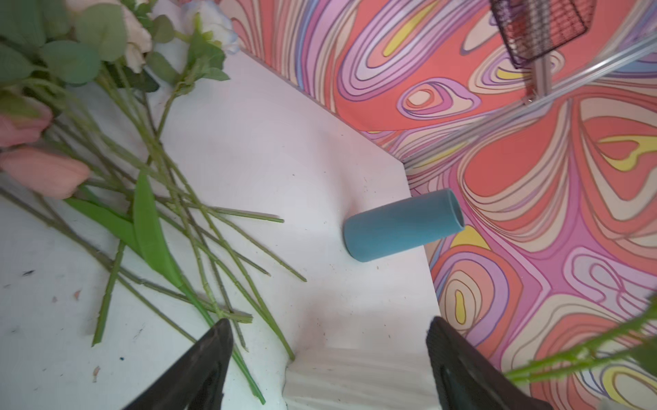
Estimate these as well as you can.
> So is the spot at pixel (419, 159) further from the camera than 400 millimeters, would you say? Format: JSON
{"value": true}
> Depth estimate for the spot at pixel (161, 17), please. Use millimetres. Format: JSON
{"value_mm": 307}
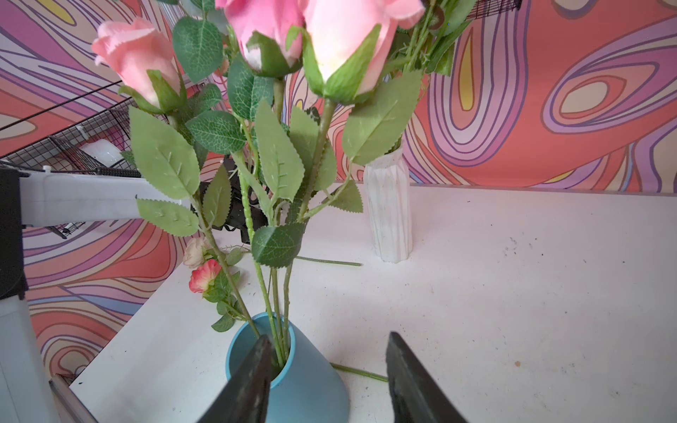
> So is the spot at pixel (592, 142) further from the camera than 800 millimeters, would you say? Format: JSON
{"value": false}
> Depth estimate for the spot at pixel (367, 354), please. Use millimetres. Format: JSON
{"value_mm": 400}
